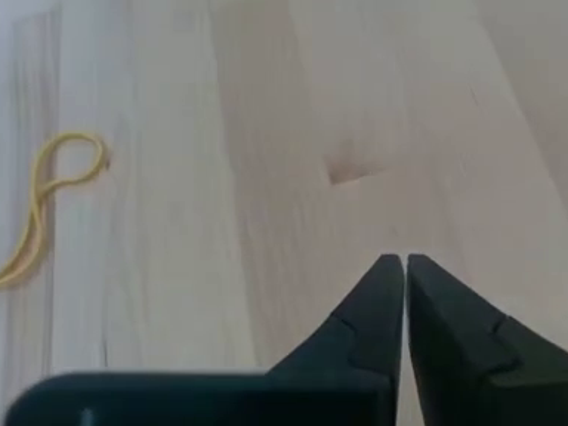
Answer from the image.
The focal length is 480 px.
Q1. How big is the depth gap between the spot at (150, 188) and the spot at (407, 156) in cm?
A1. 3.4

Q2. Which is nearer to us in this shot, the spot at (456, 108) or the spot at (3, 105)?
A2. spot at (456, 108)

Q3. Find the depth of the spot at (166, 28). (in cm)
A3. 28.9

